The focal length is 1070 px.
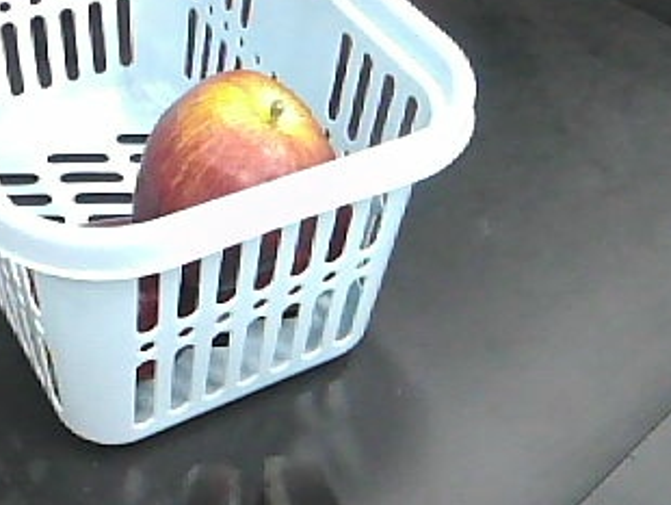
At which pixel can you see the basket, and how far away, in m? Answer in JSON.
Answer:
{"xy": [234, 228], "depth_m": 0.360}

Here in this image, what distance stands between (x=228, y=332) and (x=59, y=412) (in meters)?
0.085

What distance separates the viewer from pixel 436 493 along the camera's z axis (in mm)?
456

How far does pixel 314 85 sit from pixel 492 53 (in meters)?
0.233

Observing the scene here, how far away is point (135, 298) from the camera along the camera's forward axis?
1.223ft

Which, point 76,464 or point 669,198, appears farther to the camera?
point 669,198

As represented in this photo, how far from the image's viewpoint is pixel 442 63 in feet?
1.377

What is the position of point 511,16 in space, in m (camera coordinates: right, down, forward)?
(0.116, -0.156, 0.726)

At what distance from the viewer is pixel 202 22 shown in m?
0.567

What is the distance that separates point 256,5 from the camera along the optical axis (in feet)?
1.694

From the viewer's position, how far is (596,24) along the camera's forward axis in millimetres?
729

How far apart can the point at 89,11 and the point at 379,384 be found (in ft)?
0.892

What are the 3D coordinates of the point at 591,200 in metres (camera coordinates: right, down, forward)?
(0.139, -0.028, 0.599)

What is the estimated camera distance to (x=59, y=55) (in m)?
0.573

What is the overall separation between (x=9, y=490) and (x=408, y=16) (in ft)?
0.830

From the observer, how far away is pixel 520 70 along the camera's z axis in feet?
2.237

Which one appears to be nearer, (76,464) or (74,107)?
(76,464)

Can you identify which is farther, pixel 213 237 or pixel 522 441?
pixel 522 441
